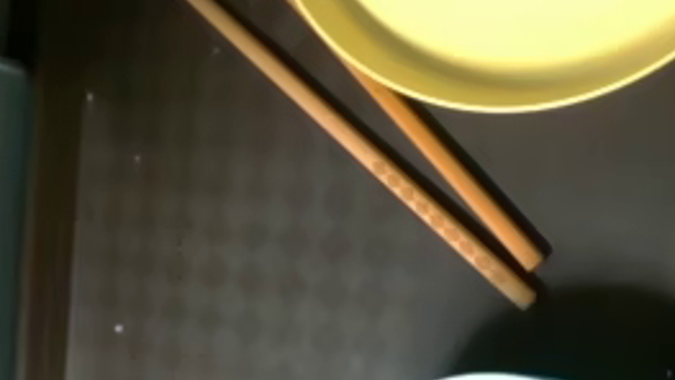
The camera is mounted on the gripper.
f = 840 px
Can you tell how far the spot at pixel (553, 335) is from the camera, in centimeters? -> 27.1 centimeters
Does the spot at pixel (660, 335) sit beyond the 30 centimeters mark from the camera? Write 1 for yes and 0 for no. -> 0
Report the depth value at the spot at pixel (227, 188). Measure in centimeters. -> 33.2 centimeters
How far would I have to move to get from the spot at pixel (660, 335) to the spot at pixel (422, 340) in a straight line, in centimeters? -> 8.2 centimeters
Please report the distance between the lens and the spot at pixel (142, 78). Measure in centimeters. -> 35.1 centimeters
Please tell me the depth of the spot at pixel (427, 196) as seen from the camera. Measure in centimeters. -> 28.8 centimeters
